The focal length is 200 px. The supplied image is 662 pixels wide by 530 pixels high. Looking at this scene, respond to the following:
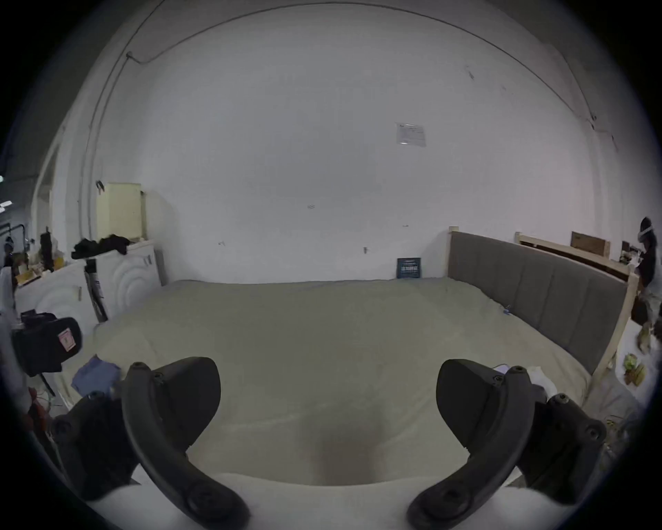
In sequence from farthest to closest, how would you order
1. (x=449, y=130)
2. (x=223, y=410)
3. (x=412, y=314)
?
(x=449, y=130), (x=412, y=314), (x=223, y=410)

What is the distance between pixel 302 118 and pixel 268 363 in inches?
52.98

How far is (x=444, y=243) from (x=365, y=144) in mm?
866

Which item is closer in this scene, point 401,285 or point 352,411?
point 352,411

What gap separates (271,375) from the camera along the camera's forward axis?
45.7 centimetres

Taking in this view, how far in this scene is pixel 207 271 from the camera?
126.2cm

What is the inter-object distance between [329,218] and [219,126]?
42.02 inches

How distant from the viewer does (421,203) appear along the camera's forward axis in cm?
117.4

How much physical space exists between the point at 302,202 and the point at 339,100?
0.760 m

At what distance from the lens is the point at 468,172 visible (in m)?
1.110

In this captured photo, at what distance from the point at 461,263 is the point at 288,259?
1092mm

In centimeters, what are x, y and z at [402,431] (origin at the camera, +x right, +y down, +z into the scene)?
(14.6, 33.7, 28.8)

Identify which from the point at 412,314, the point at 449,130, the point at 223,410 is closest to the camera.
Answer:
the point at 223,410

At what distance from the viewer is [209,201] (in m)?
1.150

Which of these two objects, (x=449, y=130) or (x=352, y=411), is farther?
(x=449, y=130)

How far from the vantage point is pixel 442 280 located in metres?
1.079

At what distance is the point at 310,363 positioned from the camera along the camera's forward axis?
50.7 centimetres

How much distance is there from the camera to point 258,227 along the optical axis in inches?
47.31

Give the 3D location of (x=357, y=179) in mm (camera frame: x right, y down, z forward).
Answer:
(164, -534, 1141)

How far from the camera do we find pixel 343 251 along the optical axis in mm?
1244

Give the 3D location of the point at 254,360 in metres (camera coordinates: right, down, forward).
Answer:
(-0.225, 0.281, 0.508)

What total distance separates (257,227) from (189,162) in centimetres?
77.8

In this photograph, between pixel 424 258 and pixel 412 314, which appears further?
pixel 424 258
